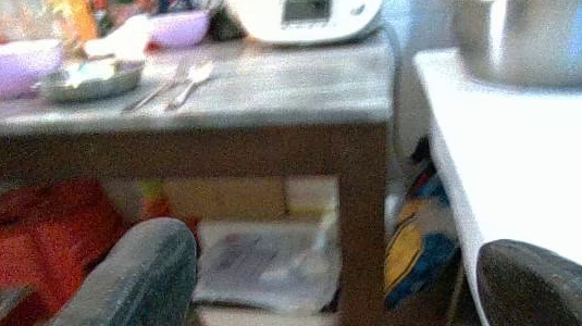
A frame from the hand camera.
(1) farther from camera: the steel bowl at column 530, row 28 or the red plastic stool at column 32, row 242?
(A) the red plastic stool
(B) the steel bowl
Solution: A
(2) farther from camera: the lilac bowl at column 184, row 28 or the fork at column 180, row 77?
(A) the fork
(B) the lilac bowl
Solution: B
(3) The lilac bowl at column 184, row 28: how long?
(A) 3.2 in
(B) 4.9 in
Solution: B
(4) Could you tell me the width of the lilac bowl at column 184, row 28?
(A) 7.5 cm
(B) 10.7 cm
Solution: A
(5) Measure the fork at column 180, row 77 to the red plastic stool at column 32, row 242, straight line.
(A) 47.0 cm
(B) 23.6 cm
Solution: A
